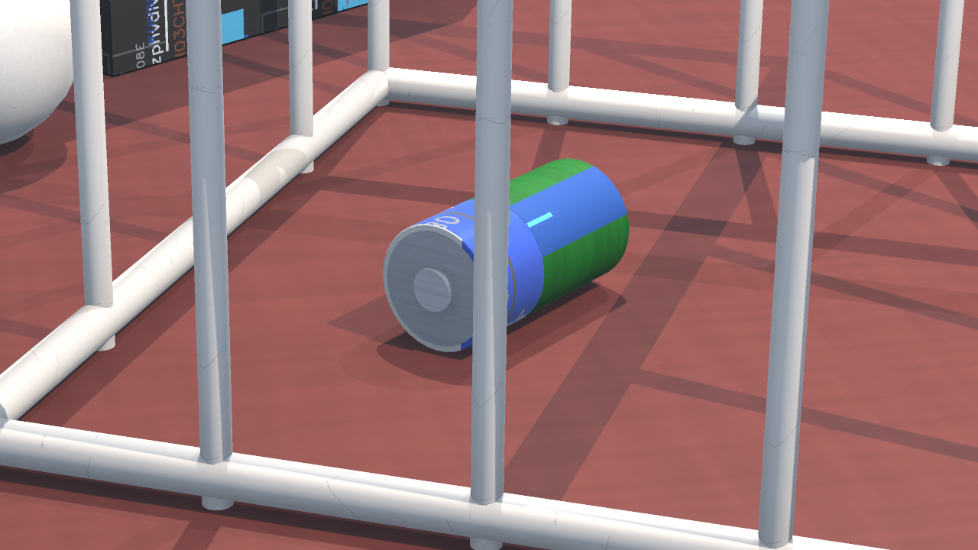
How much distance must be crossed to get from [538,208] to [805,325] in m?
0.119

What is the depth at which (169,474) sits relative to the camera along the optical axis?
406mm

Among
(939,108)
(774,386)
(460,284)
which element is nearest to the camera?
(774,386)

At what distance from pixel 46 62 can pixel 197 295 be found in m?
0.181

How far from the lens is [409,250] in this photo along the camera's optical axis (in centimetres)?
46.7

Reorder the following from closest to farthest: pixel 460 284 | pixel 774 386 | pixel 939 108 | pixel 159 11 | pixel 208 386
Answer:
pixel 774 386 → pixel 208 386 → pixel 460 284 → pixel 939 108 → pixel 159 11

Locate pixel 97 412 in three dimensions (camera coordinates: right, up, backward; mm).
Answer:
(-72, -25, -443)

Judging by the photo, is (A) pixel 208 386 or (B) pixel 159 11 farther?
(B) pixel 159 11

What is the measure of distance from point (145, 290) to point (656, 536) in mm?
140

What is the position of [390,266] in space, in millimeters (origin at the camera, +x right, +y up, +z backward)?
(-19, 2, -472)

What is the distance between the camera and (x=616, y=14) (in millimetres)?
702

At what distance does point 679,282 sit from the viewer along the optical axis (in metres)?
0.507

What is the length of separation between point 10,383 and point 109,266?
0.041 m

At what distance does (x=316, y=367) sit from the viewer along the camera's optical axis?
18.23 inches

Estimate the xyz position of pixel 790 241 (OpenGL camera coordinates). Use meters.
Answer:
(0.045, 0.005, -0.361)

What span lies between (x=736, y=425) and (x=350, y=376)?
74 millimetres

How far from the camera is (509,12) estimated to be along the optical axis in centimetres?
36.3

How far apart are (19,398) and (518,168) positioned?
6.90 inches

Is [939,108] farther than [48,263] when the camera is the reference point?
Yes

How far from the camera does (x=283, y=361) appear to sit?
46.6 centimetres

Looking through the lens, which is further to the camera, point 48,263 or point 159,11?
point 159,11

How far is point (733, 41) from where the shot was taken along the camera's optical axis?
67.7 centimetres

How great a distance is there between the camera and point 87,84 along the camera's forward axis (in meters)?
0.449
